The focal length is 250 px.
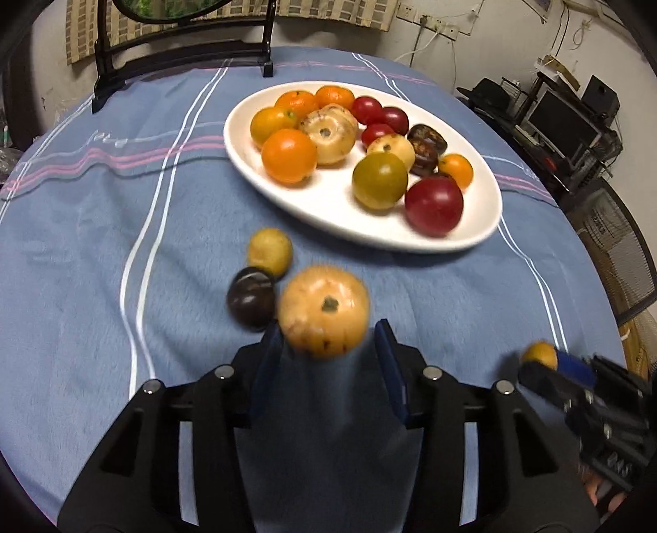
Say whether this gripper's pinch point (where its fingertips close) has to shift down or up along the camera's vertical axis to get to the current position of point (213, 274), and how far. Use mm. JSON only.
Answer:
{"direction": "up", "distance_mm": 27}

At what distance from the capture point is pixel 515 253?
191 millimetres

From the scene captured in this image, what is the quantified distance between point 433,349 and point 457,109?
0.455 metres

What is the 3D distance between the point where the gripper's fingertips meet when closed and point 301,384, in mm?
35

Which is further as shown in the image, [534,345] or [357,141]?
[357,141]

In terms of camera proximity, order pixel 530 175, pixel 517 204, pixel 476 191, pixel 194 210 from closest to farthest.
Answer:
pixel 194 210 → pixel 476 191 → pixel 517 204 → pixel 530 175

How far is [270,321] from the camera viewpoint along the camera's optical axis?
4.44 inches

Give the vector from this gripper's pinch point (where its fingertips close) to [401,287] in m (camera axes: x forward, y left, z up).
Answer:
(0.018, -0.045, 0.018)

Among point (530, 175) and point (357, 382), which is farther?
point (530, 175)

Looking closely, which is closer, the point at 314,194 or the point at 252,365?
the point at 252,365

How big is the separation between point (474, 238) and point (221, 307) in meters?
0.157

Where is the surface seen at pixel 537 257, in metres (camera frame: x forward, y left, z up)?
(0.197, -0.220, 0.003)

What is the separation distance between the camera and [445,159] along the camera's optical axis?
0.194m

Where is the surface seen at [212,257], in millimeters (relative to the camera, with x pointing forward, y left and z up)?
(140, 70, 2)

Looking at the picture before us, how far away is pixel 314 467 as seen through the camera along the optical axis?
8.8cm

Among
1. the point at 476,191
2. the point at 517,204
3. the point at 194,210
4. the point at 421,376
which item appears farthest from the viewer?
the point at 517,204

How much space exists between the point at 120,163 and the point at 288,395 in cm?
25.2

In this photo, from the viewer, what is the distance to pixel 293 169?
0.519 ft

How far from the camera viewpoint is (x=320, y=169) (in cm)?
19.4

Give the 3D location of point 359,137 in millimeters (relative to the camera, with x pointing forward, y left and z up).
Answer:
(230, -31, 123)

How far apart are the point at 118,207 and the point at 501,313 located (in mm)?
295

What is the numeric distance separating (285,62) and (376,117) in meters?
0.350

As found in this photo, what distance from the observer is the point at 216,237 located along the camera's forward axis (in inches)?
5.82

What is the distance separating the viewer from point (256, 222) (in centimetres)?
15.9

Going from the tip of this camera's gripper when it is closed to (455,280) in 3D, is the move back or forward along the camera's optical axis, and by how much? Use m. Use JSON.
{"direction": "forward", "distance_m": 0.028}

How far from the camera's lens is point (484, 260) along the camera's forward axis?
17.5cm

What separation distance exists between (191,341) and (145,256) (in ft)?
0.214
